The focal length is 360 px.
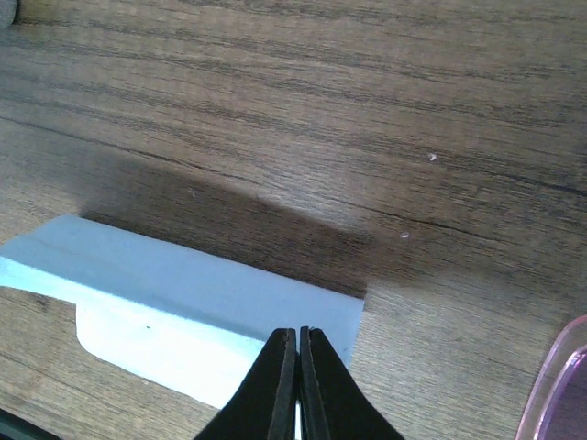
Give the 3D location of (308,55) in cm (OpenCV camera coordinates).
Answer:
(0.6, -5.5, 11.9)

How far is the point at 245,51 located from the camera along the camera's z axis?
0.412 ft

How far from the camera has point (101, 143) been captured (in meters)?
0.153

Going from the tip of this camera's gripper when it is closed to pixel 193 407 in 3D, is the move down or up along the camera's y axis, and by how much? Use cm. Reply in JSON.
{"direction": "down", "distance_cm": 5.6}

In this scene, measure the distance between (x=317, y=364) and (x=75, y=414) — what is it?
0.197 metres

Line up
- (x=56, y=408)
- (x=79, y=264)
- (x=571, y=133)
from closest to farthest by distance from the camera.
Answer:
(x=571, y=133) → (x=79, y=264) → (x=56, y=408)

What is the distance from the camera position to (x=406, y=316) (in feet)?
0.423

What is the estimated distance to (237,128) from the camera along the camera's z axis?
13.3cm

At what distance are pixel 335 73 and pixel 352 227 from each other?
5.3 cm

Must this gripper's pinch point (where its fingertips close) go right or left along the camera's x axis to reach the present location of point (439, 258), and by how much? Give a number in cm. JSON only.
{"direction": "right", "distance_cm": 4.9}

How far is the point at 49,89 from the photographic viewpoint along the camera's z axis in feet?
0.508

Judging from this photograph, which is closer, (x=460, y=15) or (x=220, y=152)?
(x=460, y=15)

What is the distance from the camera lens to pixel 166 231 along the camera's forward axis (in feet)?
0.500

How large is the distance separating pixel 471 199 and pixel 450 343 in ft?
0.170

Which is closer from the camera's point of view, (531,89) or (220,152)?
(531,89)

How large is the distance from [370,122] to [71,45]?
0.417ft

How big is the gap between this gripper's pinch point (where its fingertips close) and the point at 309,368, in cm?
2.5

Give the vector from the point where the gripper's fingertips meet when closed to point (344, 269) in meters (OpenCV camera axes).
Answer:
(0.018, -0.016, 0.037)

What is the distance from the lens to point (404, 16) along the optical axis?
0.355 feet

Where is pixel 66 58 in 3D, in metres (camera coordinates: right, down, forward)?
(-0.095, -0.068, 0.149)

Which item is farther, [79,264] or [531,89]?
[79,264]

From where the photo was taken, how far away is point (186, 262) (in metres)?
0.140

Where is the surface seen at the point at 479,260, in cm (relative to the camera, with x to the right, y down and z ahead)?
(6.2, 1.3, 11.7)

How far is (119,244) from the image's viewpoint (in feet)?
0.478

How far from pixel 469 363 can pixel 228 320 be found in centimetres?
8.6

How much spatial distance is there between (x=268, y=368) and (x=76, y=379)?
176 millimetres

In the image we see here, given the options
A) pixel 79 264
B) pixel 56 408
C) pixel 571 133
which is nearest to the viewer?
pixel 571 133
